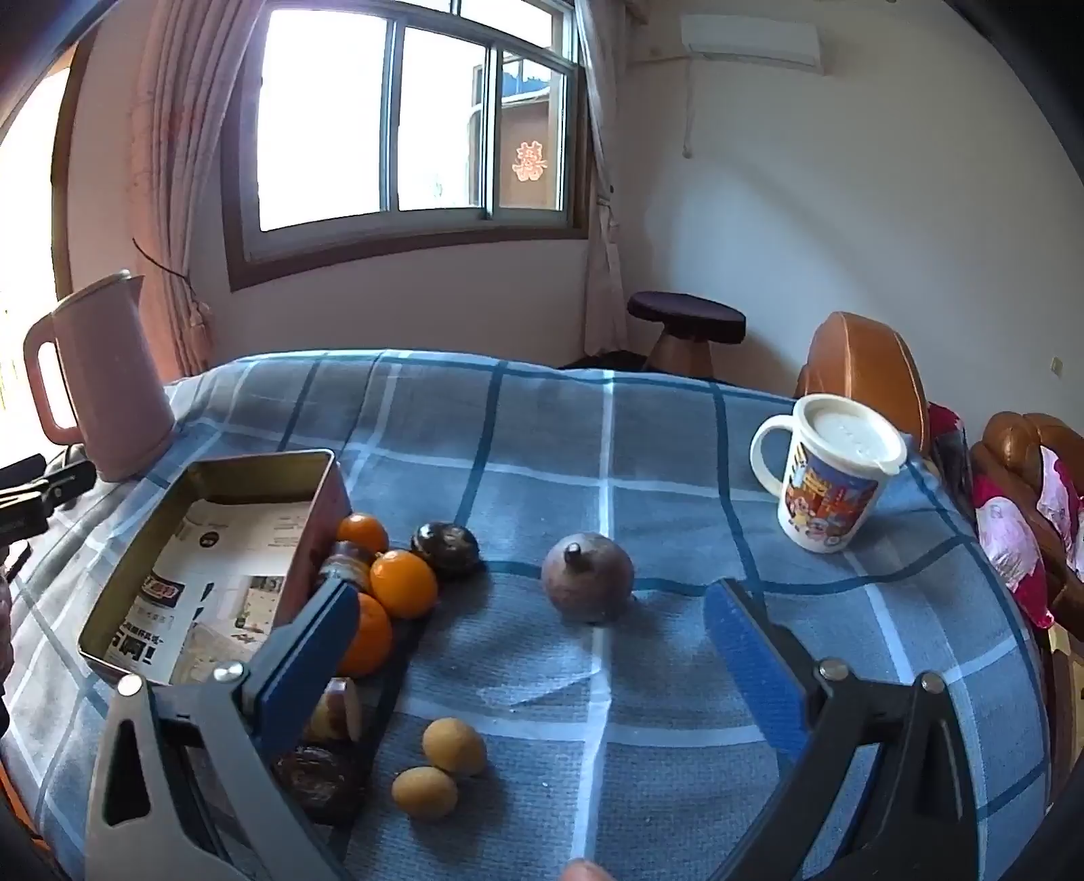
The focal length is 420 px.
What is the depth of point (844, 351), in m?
0.92
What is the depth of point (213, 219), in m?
0.72
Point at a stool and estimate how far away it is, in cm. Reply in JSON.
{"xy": [685, 322], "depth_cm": 176.7}
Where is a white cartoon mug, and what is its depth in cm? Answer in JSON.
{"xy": [830, 468], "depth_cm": 22.2}
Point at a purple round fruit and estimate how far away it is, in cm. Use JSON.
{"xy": [587, 587], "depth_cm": 20.4}
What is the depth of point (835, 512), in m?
0.23
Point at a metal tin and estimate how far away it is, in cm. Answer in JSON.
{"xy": [204, 468], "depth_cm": 27.6}
